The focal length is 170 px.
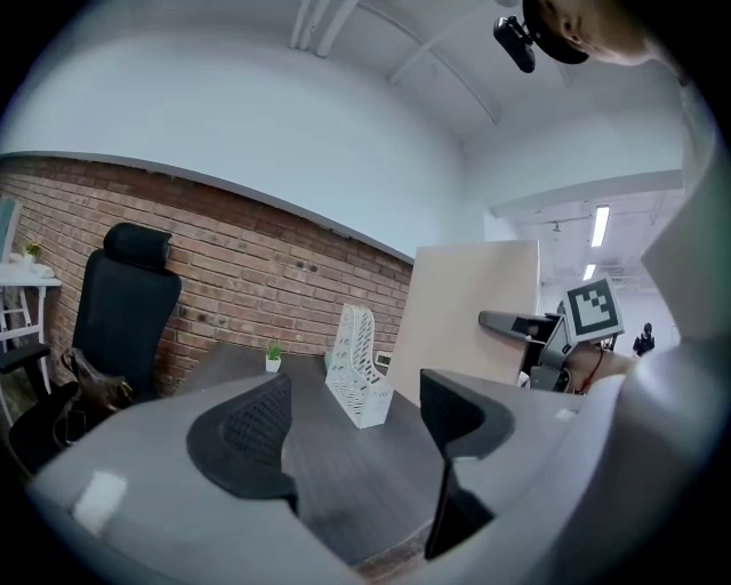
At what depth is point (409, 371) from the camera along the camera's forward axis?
30.6cm

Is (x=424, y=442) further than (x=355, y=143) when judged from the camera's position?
No

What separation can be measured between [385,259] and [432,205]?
0.582 m

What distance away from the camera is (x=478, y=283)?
24.8cm

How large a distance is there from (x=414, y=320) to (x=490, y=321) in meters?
0.145

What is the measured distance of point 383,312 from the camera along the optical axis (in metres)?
1.095

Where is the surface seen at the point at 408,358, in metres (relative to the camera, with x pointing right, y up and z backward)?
(0.087, -0.134, -0.321)

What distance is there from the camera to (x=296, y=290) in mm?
817

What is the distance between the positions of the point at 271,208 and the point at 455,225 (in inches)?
54.06

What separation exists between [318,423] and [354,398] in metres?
0.116

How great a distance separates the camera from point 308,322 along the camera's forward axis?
0.847m

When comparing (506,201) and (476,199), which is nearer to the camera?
(506,201)

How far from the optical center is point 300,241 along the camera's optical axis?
32.53 inches

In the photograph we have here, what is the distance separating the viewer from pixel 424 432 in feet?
1.303

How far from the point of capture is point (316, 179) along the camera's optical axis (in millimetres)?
730

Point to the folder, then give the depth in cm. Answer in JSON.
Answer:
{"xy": [468, 307], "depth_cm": 25.5}

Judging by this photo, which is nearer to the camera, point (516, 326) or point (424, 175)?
point (516, 326)

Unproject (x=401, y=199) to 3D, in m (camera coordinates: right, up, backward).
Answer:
(0.236, 0.580, -1.004)

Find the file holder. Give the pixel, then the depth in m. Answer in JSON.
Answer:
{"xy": [360, 368], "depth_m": 0.471}
